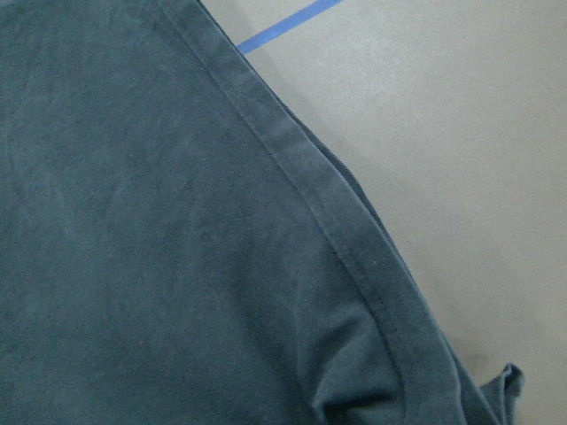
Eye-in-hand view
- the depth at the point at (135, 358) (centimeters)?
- It's 23 cm away.
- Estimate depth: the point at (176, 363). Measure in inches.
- Somewhere near 9 in.
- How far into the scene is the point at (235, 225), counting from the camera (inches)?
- It's 9 in away.
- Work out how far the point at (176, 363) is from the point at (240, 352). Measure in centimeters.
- I'd say 4 cm.
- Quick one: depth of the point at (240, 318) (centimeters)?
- The point at (240, 318) sits about 22 cm away.
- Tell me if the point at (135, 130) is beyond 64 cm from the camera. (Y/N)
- N
